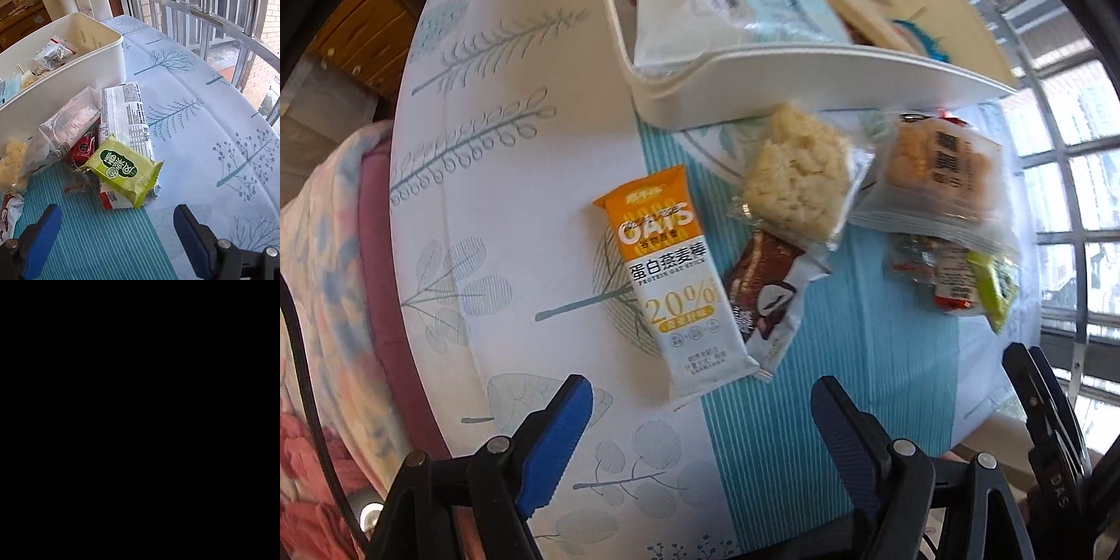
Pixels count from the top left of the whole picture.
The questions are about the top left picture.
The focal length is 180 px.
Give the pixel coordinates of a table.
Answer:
(221, 119)

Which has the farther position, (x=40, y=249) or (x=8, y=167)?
(x=8, y=167)

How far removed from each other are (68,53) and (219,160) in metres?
0.332

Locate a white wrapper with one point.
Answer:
(126, 114)

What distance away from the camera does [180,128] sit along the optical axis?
0.246 meters

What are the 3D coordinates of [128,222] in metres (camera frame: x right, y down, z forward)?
(-0.012, 0.091, 0.188)

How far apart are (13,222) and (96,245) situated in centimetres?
11.9

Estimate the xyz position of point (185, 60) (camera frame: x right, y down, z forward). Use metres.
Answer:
(0.091, -0.155, 0.323)

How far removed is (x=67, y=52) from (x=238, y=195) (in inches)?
15.03

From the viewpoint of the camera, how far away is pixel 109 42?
0.278 metres

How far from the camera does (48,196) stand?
0.211 metres

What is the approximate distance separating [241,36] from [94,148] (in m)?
0.335

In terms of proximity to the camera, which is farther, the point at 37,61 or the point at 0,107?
the point at 37,61

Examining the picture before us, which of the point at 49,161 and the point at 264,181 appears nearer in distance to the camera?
the point at 49,161

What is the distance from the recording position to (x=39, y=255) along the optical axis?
2.53 inches

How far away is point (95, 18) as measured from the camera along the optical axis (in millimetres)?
453

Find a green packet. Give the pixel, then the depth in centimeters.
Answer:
(126, 170), 16.1 centimeters

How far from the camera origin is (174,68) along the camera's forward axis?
0.312 metres

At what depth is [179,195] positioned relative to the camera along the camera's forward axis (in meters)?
0.199

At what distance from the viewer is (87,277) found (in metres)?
0.155

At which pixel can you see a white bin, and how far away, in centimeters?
(45, 111), 23.7 centimeters
